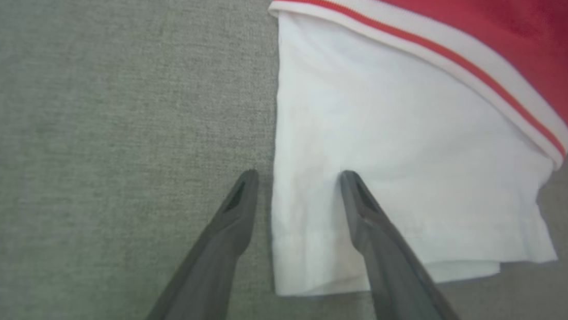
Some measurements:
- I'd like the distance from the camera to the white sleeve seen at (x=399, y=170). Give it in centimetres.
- 10.7 cm
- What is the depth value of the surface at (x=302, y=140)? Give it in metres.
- 0.105 m
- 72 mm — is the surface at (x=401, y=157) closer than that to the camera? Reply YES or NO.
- NO
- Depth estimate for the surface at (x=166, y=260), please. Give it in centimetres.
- 8.2 cm
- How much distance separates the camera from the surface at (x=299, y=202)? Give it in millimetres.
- 97 mm
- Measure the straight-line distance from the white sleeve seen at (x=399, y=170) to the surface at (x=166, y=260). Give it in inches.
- 3.8 in
